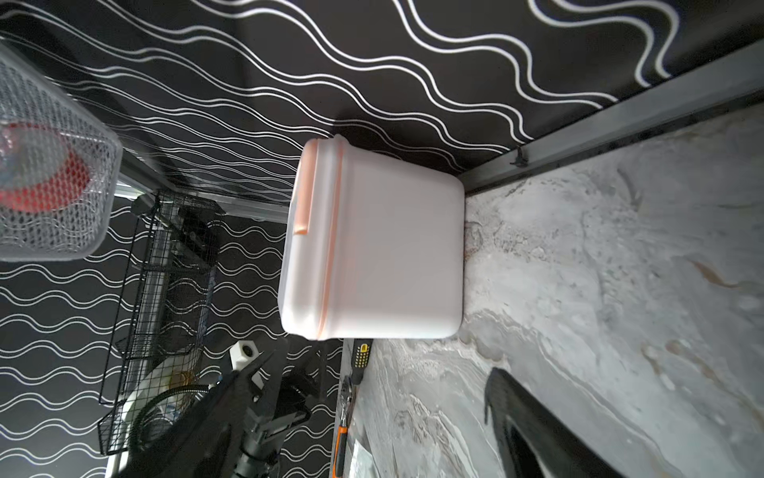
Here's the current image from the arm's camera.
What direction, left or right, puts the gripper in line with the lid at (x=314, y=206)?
I'm going with left.
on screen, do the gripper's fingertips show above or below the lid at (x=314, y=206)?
In the picture, the gripper's fingertips are below the lid at (x=314, y=206).
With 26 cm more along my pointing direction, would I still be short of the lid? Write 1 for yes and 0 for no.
0
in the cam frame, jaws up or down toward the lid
Up, in the image.
